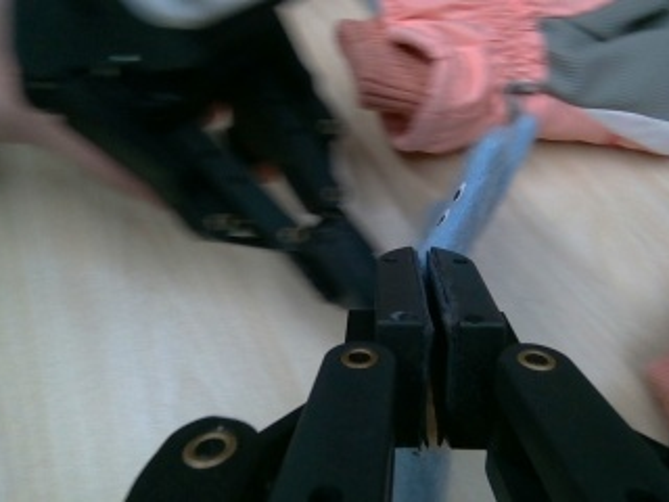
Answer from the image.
### distance from camera to the point at (120, 275)?
A: 0.20 meters
B: 0.42 meters
C: 0.10 meters
A

### Depth check: is the point at (603, 247) in front of the point at (463, 461) from the camera's point of view?
A: Yes
B: No
B

### How far back from the lens is the point at (594, 53)?
A: 0.30 meters
B: 0.18 meters
C: 0.48 meters
B

### distance camera the point at (95, 113)
A: 0.07 meters
B: 0.12 meters
C: 0.21 meters
D: 0.04 meters
B

### Find the distance between the point at (647, 55) and the camera.
A: 0.35 meters
B: 0.18 meters
B

### Need depth of the point at (128, 24) from the camera.
A: 0.26 meters
B: 0.12 meters
B

### Tell me the distance between the point at (603, 247) and the point at (594, 53).
A: 0.08 meters
B: 0.05 meters
C: 0.03 meters
D: 0.02 meters
A

